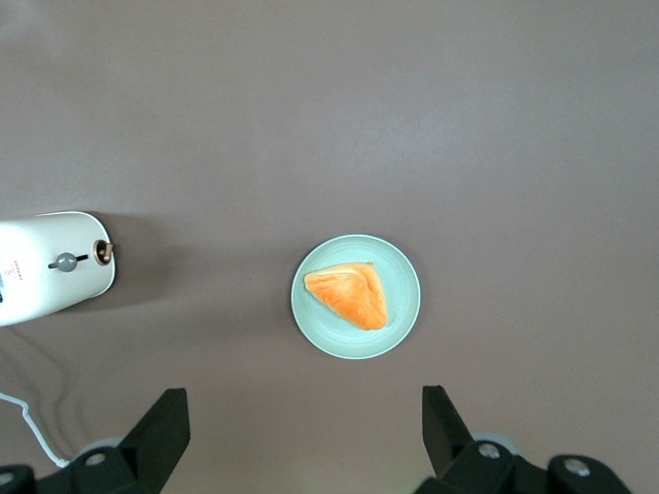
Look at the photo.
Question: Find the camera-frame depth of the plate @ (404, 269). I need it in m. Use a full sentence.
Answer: From the lens, the plate @ (404, 269) is about 0.616 metres away.

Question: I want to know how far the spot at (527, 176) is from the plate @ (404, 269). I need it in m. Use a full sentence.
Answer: The real-world distance between the spot at (527, 176) and the plate @ (404, 269) is approximately 0.237 metres.

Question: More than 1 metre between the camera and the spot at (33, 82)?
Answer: No.

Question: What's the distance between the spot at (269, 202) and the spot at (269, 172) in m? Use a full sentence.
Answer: Taking depth into account, the spot at (269, 202) and the spot at (269, 172) are 0.045 metres apart.

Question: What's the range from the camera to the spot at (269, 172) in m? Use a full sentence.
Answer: The spot at (269, 172) appears at a camera distance of 0.606 metres.

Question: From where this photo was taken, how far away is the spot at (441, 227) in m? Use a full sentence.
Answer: The distance from the camera to the spot at (441, 227) is 0.617 metres.

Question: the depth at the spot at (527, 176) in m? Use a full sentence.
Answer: The spot at (527, 176) is at a depth of 0.606 metres.

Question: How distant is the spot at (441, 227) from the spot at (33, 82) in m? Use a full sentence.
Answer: A straight line from the spot at (33, 82) to the spot at (441, 227) would be 0.655 metres long.

